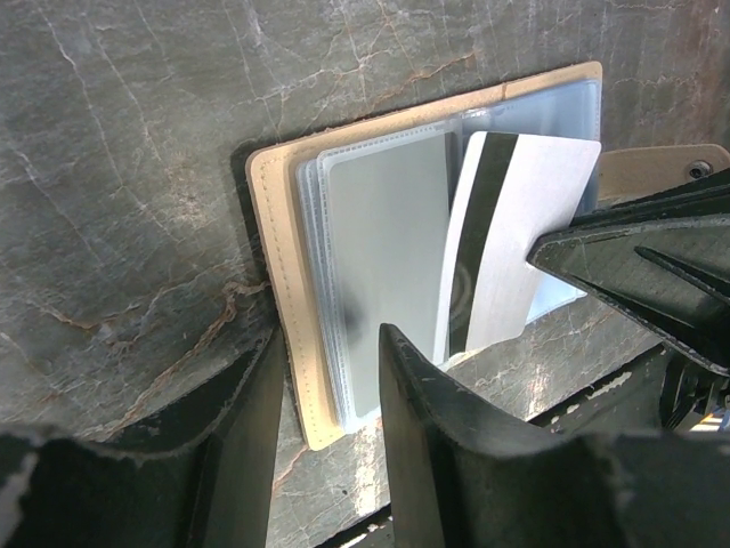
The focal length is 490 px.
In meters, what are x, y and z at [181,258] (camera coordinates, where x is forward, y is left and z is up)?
(0.127, 0.048, 0.004)

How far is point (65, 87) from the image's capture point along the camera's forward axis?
102 millimetres

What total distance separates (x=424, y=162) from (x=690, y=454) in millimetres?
137

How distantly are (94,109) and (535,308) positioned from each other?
0.183 meters

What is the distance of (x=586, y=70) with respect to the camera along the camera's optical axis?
202mm

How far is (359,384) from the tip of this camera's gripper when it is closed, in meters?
0.032

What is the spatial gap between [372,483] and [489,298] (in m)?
0.087

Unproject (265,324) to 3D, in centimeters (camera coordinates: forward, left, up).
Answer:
(14.8, 3.0, -1.5)

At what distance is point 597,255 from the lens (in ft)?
0.610

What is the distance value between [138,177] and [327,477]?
0.125 metres

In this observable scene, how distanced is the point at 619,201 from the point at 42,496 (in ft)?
0.858

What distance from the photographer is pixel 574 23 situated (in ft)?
0.643

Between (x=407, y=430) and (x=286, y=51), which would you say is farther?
(x=286, y=51)

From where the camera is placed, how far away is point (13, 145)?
99 mm

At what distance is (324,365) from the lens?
0.162 meters

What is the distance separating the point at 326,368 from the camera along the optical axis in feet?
0.534

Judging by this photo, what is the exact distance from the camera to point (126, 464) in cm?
4.0

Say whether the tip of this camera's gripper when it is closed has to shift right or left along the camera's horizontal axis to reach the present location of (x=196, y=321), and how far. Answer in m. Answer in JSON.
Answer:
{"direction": "left", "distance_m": 0.036}

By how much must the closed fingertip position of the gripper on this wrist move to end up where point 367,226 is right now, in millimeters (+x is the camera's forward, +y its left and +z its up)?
(7, -12, 34)

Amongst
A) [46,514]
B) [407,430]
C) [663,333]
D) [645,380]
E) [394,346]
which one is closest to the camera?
[46,514]

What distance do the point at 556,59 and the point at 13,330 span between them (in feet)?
0.662

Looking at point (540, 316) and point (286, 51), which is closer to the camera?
point (286, 51)

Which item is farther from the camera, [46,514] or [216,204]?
[216,204]

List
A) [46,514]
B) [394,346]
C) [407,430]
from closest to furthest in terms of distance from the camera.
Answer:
[46,514]
[407,430]
[394,346]

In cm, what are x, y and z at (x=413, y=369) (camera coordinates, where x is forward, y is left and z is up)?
(10.6, -1.0, -2.0)

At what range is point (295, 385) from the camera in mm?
159

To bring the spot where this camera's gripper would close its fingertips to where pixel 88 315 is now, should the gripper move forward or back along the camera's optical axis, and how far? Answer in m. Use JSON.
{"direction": "back", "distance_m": 0.032}
